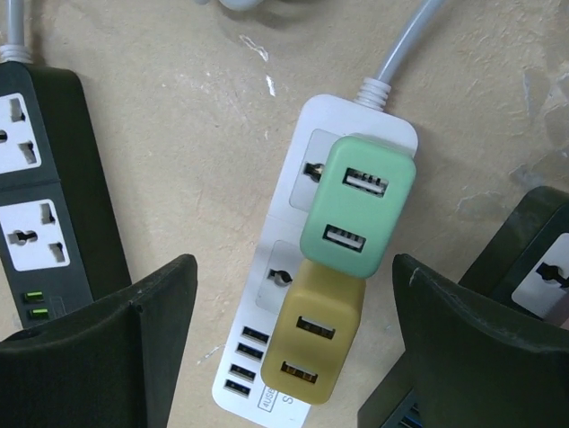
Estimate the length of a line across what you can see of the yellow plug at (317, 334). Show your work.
True span ≈ 2.5 cm
Edges: (277, 320), (350, 346)
Span in pixels = √((350 − 277)² + (346 − 320)²) = 77 px
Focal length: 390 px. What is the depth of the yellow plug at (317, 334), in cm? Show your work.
Distance from the camera = focal length × true span / span in pixels = 390 × 2.5 / 77 = 12.7 cm
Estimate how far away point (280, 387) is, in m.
0.134
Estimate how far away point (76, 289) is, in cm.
19.4
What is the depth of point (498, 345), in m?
0.071
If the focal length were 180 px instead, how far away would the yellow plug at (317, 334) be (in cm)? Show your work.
Distance from the camera = focal length × true span / span in pixels = 180 × 2.5 / 77 = 5.8 cm
